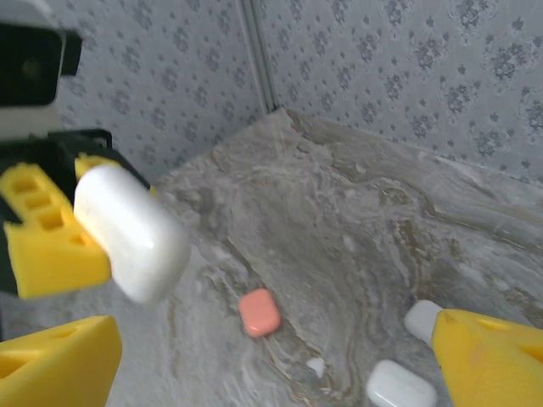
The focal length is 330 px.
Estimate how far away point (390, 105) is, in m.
0.631
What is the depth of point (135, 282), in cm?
13.0
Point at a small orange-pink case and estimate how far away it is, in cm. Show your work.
Position in the image: (259, 311)
Opposite edges: (250, 292), (267, 334)
Size in the image = √((267 - 250)² + (334 - 292)²) = 45 px
Actual size ≈ 5.7 cm
Distance = focal length × actual size / size in the image = 330 × 5.7 / 45 = 41.8 cm
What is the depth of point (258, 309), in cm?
40.4
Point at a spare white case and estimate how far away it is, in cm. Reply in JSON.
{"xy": [396, 386], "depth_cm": 31.0}
